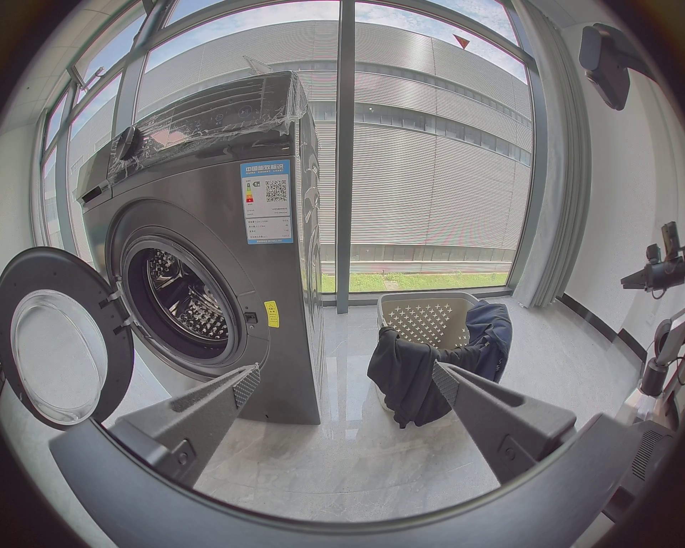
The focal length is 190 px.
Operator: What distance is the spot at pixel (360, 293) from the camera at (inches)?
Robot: 48.1
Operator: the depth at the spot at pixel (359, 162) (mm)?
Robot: 892
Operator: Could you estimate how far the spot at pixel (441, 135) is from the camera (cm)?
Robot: 82.9
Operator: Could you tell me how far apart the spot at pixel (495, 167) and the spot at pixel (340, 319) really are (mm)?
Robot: 1426
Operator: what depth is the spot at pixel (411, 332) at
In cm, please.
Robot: 68.5
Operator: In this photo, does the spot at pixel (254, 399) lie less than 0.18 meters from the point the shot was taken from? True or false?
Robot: false
